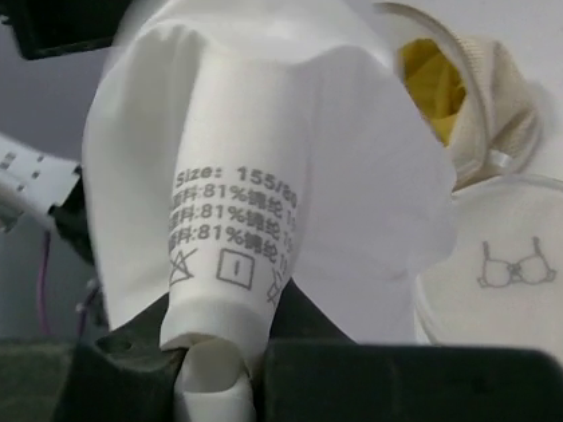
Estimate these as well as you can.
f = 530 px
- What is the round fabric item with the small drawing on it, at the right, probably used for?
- Holding underwear in the wash
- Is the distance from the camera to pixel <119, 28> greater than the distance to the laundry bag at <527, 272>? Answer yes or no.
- No.
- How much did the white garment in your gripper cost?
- I can't tell its price from the photo.
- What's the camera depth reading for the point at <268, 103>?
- 9.6 cm.
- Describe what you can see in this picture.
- Your gripper is holding up a piece of white fabric printed with size and care information, with cream-coloured fabric items on a white surface to the right and some equipment at the left.
